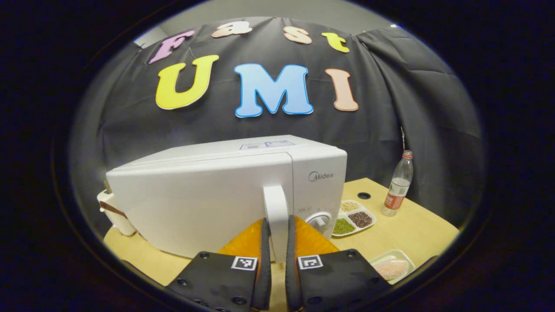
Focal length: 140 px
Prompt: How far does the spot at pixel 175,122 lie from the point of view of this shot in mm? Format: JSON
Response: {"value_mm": 475}

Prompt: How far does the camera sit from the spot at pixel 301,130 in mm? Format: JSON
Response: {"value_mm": 651}

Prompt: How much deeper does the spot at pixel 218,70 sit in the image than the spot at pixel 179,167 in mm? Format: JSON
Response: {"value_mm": 367}

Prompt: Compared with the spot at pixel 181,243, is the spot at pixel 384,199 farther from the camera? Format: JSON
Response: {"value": true}

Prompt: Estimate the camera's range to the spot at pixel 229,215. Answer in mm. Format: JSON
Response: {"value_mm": 155}

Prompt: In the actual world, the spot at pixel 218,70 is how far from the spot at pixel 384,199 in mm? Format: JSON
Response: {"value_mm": 976}

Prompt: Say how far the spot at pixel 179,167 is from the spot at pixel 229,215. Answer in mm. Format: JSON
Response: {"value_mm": 91}

